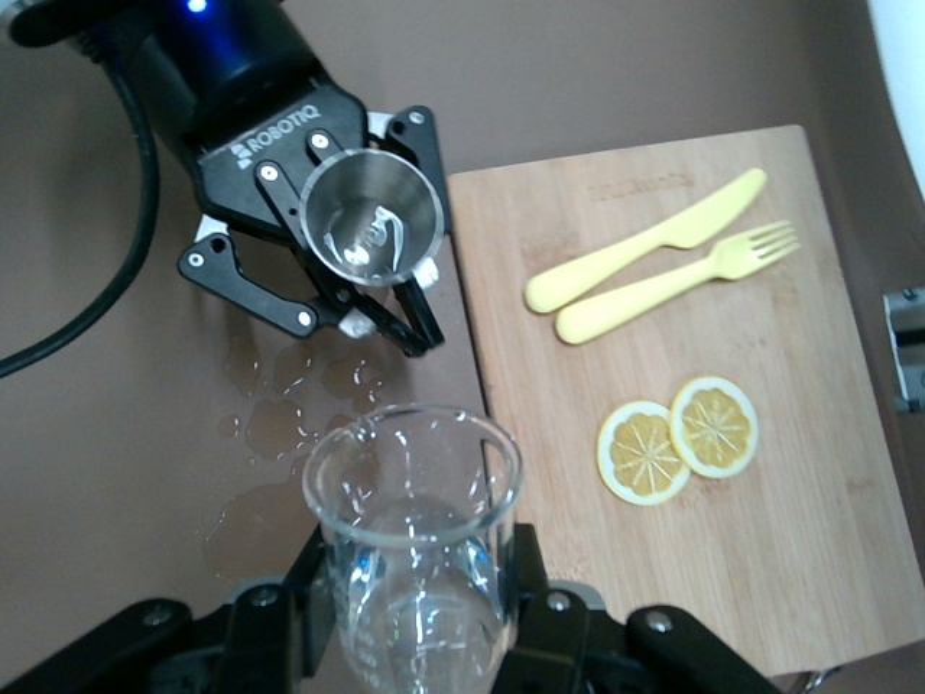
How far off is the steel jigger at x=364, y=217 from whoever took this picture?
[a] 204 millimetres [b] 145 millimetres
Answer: a
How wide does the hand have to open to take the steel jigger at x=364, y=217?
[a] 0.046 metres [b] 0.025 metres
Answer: a
